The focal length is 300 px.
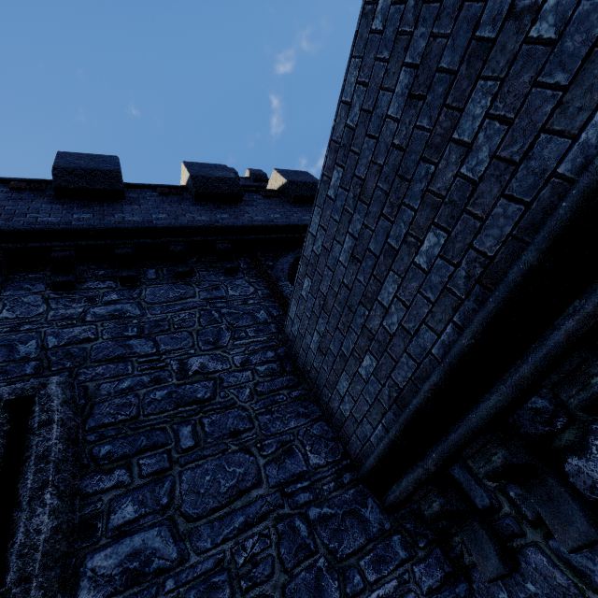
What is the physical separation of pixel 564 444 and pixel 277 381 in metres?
3.37

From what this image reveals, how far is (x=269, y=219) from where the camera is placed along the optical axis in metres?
8.23

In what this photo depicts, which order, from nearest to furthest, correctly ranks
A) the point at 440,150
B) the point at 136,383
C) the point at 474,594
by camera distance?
the point at 440,150, the point at 474,594, the point at 136,383

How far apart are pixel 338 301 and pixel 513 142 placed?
7.37 feet

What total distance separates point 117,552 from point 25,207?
22.0ft

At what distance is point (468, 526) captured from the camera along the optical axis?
115 inches

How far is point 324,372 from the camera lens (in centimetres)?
420

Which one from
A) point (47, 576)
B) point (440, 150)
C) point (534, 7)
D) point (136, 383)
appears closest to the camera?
point (534, 7)

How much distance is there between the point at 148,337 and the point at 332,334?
3009mm

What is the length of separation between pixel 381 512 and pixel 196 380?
9.63ft

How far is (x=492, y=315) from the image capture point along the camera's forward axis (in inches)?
80.3

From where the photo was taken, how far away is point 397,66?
2.50 meters

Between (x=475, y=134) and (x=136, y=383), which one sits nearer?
(x=475, y=134)

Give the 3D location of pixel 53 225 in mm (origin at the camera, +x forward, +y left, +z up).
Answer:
(5879, 4823, 1442)

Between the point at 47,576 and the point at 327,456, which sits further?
the point at 327,456

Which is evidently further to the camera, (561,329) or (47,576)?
(47,576)

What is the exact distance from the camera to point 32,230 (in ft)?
18.2

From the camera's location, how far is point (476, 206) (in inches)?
82.4

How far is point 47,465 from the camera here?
9.89ft

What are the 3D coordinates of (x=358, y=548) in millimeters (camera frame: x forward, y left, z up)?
(3209, -637, -2672)

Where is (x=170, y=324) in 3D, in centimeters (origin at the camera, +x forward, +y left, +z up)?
(513, 221, -44)

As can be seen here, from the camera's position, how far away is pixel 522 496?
256cm

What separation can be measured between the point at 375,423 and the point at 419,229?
2.17 m
